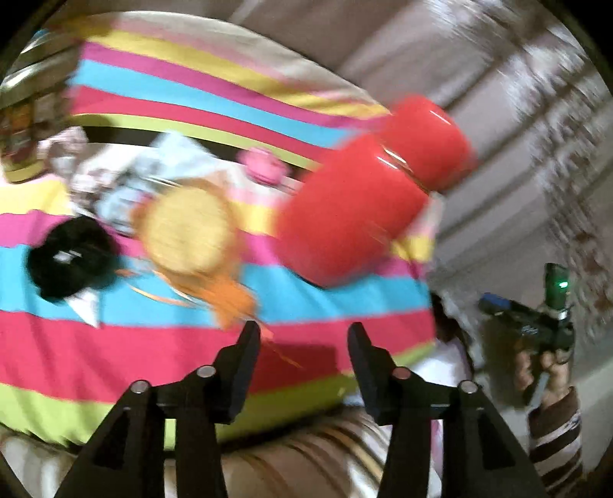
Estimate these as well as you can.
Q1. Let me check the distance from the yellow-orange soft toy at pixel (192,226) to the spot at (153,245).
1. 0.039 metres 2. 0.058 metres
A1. 1

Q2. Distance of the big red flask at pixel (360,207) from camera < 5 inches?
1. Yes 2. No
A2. 2

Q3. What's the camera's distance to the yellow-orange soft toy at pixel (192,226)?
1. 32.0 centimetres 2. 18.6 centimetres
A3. 2

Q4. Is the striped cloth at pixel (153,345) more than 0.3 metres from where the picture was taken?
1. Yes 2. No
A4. 2

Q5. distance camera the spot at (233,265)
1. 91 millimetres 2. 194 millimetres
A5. 2

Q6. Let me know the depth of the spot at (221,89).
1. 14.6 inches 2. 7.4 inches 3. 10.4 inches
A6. 1

